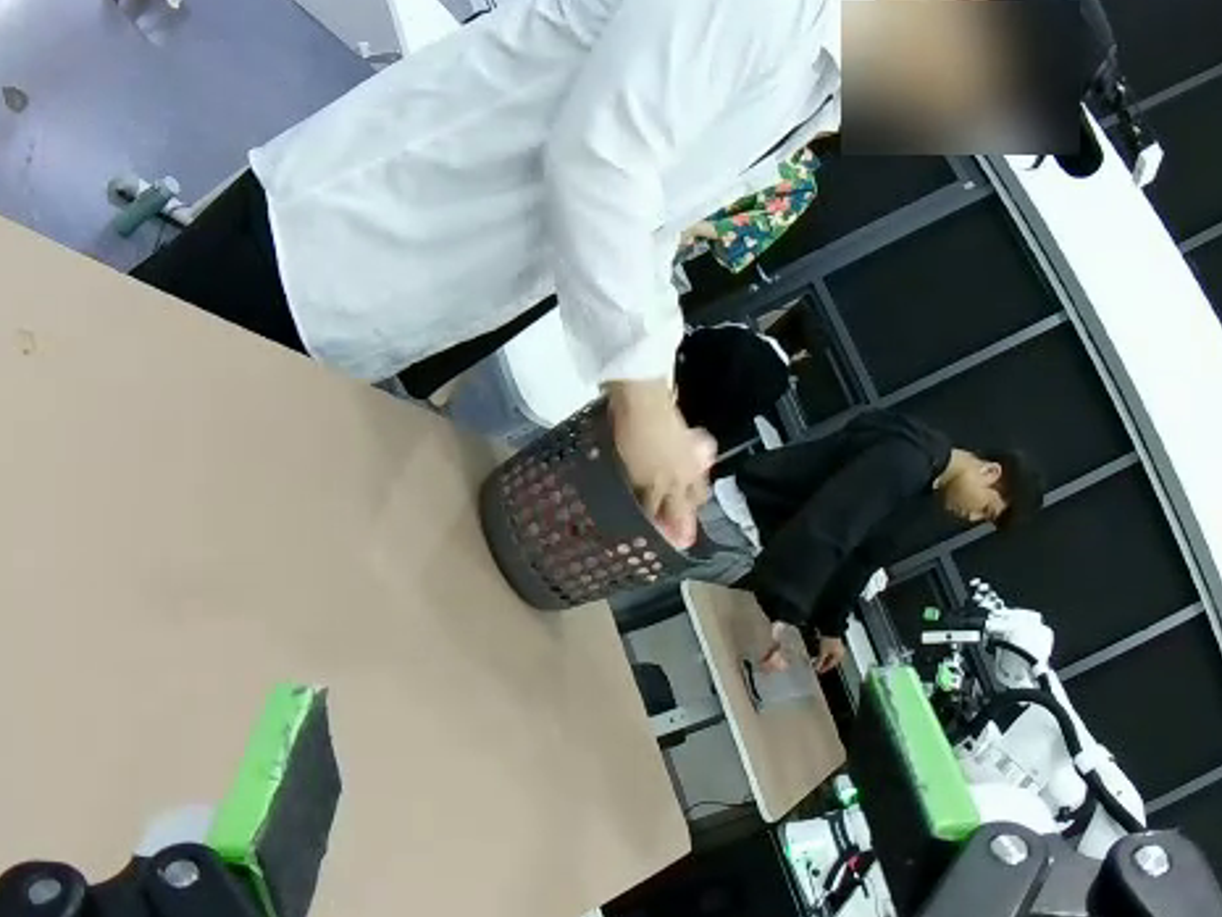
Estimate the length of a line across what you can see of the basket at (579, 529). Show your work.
Real size ≈ 20.5 cm
Opposite edges: (528, 444), (615, 597)
Size in pixels = √((615 − 528)² + (597 − 444)²) = 176 px
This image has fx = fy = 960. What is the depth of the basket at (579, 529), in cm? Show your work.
Distance = focal length × real size / size in pixels = 960 × 20.5 / 176 = 111.8 cm
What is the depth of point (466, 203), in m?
0.901
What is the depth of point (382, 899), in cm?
64.6
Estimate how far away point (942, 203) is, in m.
3.853
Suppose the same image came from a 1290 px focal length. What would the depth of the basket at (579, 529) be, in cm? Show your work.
Distance = focal length × real size / size in pixels = 1290 × 20.5 / 176 = 150.3 cm
